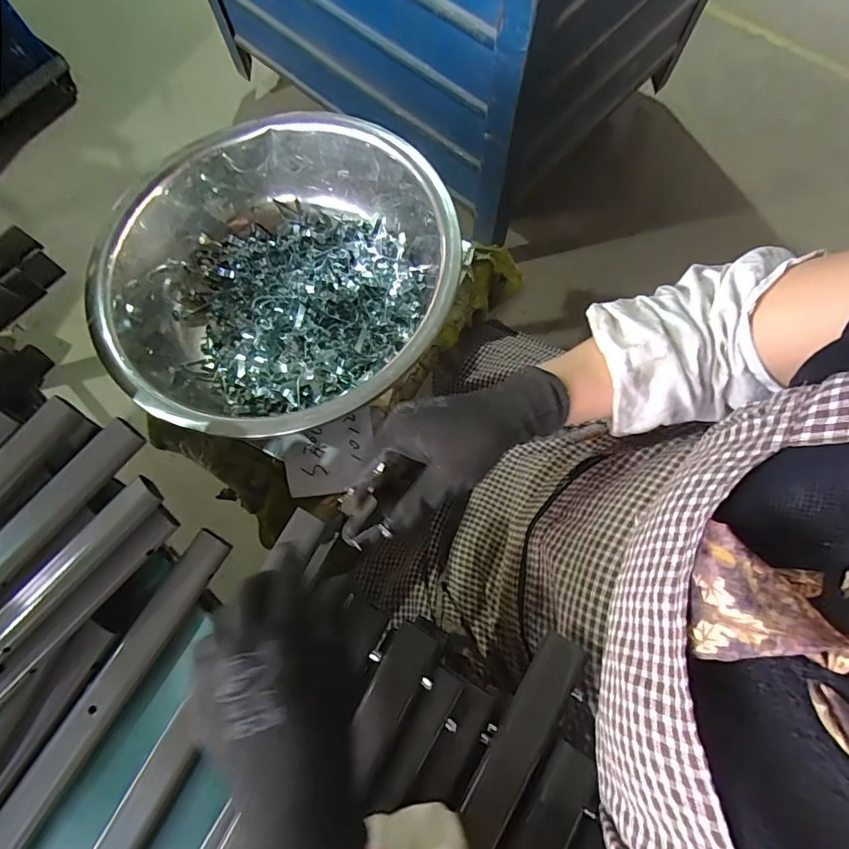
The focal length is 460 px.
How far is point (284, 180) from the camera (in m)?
0.46
